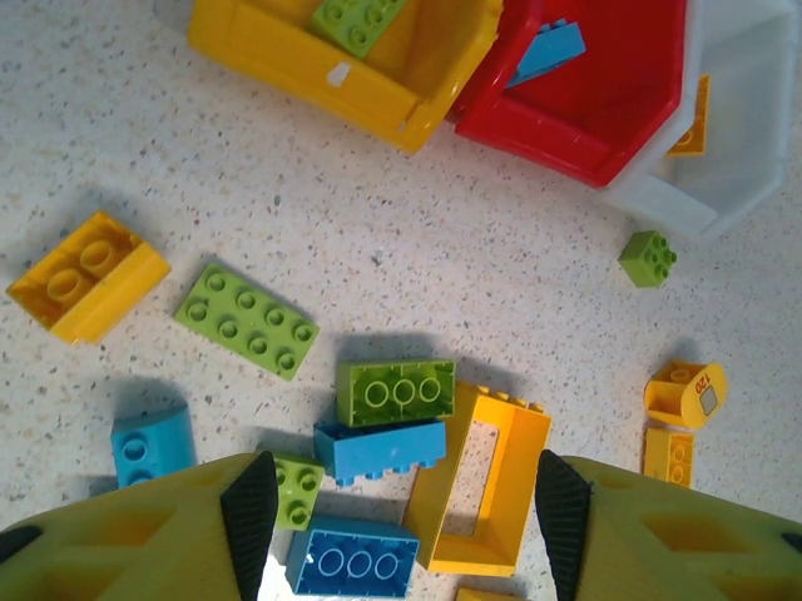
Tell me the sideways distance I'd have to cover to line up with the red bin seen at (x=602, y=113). Right: 12.7 centimetres.
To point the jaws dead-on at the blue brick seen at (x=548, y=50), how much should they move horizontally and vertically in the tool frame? Right: 8.4 centimetres and up: 7.4 centimetres.
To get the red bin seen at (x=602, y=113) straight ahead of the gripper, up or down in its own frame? Up.
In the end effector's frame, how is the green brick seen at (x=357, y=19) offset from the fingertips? Left: 2.8 centimetres, up: 8.8 centimetres and forward: 22.2 centimetres.
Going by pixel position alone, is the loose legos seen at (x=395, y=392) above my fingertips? Yes.
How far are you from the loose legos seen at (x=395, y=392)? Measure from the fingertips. 17.6 centimetres.
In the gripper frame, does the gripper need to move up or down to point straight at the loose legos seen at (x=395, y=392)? Down.
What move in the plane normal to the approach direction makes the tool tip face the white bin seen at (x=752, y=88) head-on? Right: 25.7 centimetres and up: 5.0 centimetres.
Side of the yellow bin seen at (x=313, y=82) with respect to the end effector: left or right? Left.
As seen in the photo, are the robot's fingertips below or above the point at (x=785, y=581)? Above.
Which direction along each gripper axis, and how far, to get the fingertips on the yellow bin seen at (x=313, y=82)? Left: 4.5 centimetres, up: 6.0 centimetres and forward: 18.0 centimetres.
